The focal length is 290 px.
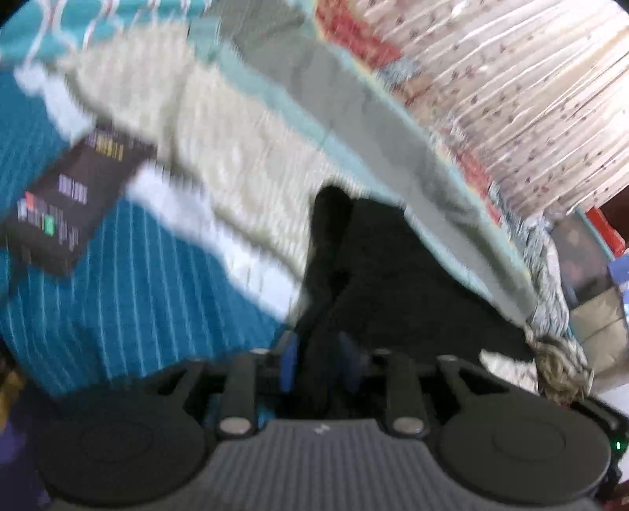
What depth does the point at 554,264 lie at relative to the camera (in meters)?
1.027

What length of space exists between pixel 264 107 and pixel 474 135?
4.043ft

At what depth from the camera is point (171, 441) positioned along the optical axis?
0.049 meters

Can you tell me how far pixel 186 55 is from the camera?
13.48 inches

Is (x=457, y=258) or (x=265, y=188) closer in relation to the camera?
(x=265, y=188)

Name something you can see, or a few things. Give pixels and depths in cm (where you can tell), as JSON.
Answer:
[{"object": "phone", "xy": [67, 201]}, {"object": "bedspread", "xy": [138, 299], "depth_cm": 15.3}, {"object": "black pants", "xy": [393, 275]}]

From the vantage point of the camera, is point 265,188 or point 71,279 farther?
point 265,188

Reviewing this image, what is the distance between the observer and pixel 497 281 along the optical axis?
30.53 inches

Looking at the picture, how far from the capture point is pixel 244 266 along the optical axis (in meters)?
0.227

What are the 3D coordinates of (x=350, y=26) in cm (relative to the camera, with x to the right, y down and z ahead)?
(10.5, -83.1, 73.9)

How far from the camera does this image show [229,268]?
0.216 m

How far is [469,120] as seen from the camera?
1150mm

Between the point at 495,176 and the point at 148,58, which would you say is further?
the point at 495,176

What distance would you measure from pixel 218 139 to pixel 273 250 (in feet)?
0.500

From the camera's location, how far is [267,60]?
1.558 ft

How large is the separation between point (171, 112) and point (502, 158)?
1521mm

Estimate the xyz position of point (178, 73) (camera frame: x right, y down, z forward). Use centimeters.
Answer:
(-20.0, -27.6, 30.7)

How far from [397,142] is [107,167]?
614 millimetres
